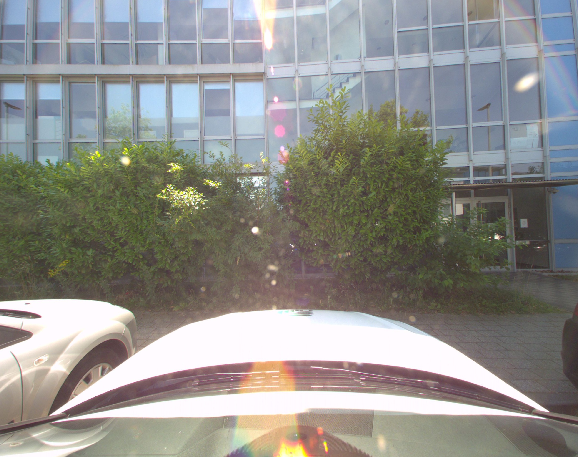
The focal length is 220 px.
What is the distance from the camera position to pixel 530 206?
7.94m

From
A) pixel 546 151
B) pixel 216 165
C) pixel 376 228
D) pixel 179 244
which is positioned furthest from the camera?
pixel 546 151

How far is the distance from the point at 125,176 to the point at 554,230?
1250cm

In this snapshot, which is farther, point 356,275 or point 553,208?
point 553,208

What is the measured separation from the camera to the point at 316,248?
4.23 m

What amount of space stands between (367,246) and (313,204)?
4.20ft

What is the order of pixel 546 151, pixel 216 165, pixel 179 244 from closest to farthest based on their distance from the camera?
pixel 179 244 < pixel 216 165 < pixel 546 151

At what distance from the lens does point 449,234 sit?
397cm

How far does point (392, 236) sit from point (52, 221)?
267 inches

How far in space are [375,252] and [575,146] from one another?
9.30 m

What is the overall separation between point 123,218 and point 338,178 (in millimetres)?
3774

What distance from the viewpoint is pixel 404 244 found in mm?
3952

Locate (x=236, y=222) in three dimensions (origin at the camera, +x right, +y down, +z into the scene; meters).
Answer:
(-0.95, -0.11, 4.03)

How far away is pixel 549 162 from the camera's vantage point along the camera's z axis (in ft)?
24.3

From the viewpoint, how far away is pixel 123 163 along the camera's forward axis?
3.95 metres

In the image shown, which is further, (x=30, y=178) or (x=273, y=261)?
(x=30, y=178)

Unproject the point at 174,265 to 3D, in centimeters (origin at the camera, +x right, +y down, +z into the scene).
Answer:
(-213, 68, 415)

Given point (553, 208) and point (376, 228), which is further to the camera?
point (553, 208)

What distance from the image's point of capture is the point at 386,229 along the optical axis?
12.9 feet

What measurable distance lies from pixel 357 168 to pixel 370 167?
0.89 feet

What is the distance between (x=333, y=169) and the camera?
3.61 meters

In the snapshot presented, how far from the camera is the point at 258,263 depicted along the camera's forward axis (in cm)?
398

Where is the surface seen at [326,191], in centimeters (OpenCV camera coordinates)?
(64, -62, 372)
